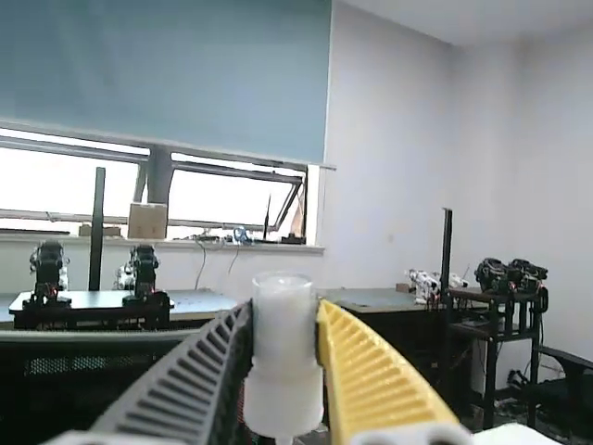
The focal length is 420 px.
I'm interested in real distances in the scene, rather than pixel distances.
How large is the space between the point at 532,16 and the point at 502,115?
0.65m

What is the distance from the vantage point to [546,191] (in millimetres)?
2723

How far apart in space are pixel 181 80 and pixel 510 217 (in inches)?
91.07

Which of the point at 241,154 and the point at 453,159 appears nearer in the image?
the point at 241,154

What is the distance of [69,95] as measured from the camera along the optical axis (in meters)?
1.93

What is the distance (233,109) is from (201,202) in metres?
0.56

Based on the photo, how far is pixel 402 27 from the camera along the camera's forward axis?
300.5 cm

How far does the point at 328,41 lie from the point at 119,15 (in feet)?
3.94

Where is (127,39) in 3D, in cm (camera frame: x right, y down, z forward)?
(-83.3, -89.6, 203.7)

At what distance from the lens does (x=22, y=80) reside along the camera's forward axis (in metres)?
1.85

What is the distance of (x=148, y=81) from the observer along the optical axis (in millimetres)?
2089

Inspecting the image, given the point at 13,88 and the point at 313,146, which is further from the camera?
the point at 313,146

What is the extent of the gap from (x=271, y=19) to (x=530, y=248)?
2189mm

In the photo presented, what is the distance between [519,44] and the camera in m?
2.96

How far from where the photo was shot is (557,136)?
268.6 cm

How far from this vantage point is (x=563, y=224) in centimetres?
261.2

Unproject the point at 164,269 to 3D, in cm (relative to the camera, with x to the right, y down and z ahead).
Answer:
(-75.0, 25.3, 233.3)

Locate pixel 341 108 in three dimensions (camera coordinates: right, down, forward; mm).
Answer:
(279, -752, 2733)

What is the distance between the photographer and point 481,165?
309.5cm

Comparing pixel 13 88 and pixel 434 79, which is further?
pixel 434 79

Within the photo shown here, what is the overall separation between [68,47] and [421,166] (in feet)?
7.54
